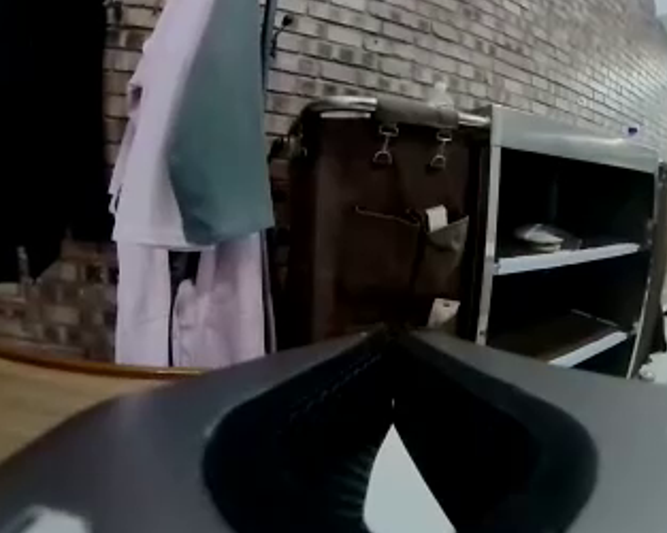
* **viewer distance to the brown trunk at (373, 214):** 477 millimetres.
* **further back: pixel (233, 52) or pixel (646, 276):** Pixel (646, 276).
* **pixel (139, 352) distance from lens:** 536 millimetres.
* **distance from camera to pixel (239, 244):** 511 millimetres.
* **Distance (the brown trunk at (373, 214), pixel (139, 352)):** 456 millimetres.
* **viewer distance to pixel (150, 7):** 617 millimetres.
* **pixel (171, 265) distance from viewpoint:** 543 millimetres.
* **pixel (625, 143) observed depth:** 590 millimetres.
